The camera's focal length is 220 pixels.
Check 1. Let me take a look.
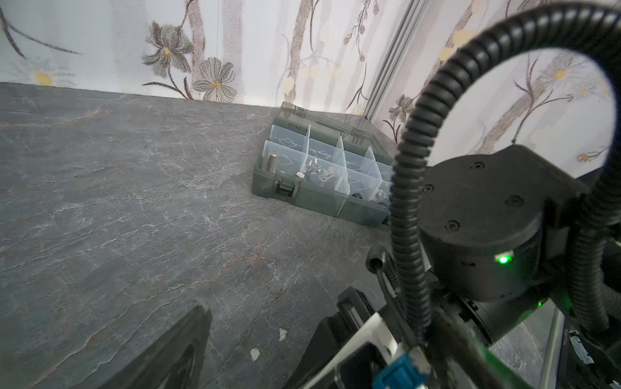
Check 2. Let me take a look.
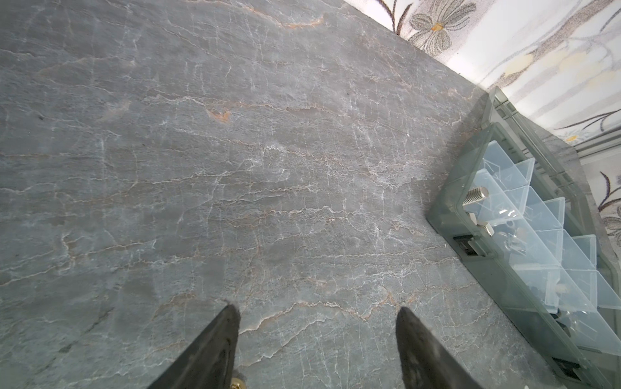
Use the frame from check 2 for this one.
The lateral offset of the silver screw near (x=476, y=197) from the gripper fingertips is 183 millimeters right.
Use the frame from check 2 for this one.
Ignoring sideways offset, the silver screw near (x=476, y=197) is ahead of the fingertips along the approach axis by 157 millimeters.
